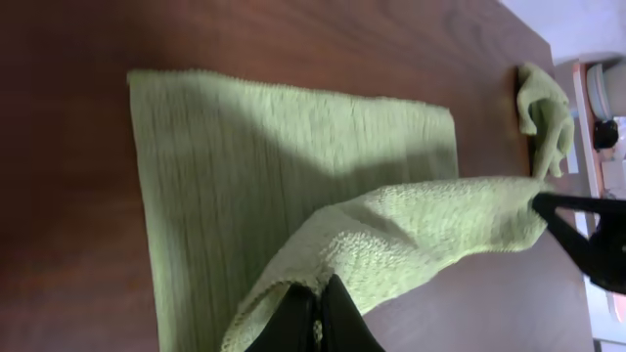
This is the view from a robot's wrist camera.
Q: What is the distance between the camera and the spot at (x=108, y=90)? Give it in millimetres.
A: Roughly 136 mm.
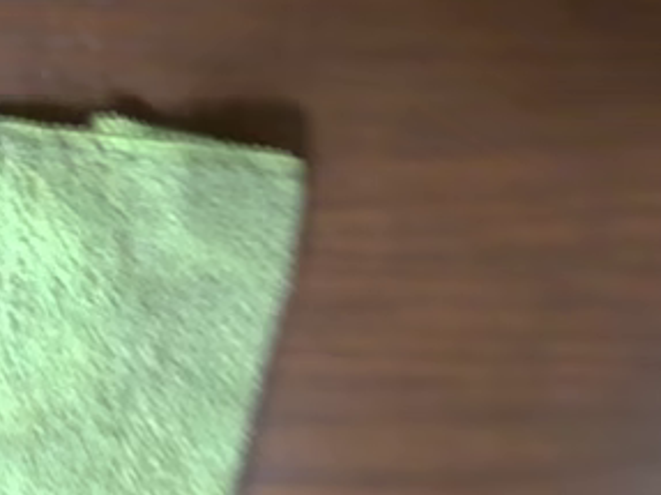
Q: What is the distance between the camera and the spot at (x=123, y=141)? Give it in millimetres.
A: Roughly 175 mm.
